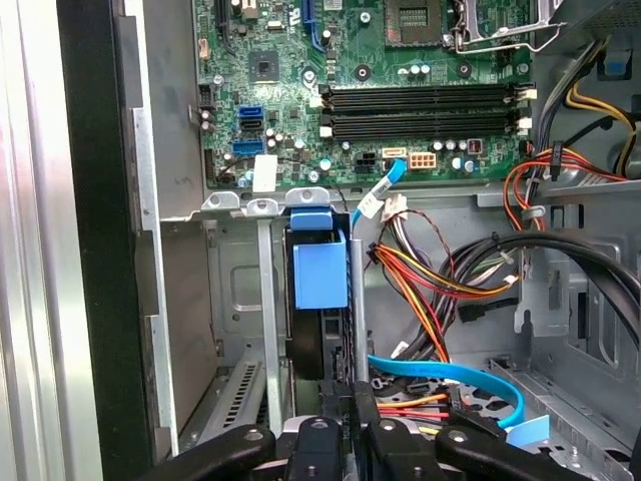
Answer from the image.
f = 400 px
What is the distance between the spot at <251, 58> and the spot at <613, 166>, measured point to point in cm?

29.2cm.

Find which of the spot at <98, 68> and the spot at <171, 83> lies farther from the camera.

The spot at <171, 83>.

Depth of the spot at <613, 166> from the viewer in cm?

30.9cm.

